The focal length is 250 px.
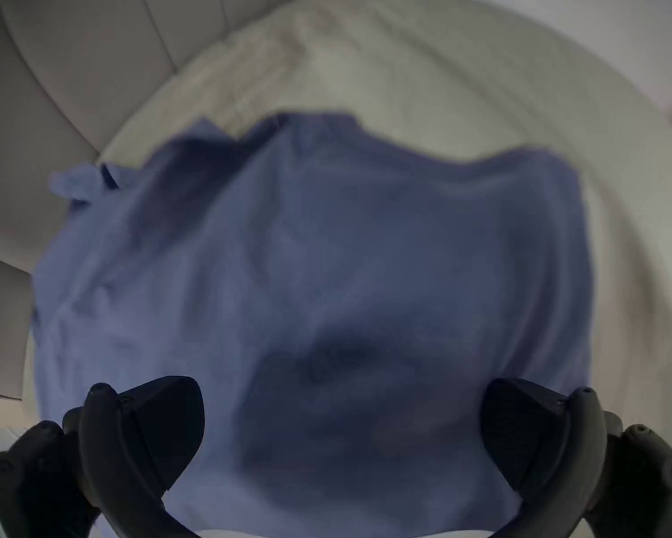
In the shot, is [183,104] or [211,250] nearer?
[211,250]

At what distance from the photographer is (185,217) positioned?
134 mm

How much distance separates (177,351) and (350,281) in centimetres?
9.6

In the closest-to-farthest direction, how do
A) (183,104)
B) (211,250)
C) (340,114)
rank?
1. (211,250)
2. (340,114)
3. (183,104)

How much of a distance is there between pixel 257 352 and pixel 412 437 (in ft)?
0.252

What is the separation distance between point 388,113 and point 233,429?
202 mm

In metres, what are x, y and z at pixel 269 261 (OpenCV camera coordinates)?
(-0.032, -0.004, 0.119)

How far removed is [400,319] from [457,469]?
7.0 cm

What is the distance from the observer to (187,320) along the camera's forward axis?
0.378 ft

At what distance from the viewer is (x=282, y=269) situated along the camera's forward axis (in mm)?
119

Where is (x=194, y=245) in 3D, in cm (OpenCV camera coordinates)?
(-7.8, -1.2, 12.6)

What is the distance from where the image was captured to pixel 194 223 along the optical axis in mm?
132

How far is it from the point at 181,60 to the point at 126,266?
329 mm

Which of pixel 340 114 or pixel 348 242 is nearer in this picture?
pixel 348 242

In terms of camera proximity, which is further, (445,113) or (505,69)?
(505,69)

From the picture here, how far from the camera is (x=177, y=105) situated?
183 millimetres

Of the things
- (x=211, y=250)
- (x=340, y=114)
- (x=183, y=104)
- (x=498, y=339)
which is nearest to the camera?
(x=498, y=339)

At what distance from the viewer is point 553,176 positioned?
0.121 meters

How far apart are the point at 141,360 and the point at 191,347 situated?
3.9cm

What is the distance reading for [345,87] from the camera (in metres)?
0.159

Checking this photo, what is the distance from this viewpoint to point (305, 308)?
11.3 centimetres

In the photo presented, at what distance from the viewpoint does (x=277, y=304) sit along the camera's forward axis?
0.375ft

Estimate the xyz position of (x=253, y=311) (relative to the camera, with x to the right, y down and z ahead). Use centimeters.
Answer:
(-3.9, 2.0, 11.4)
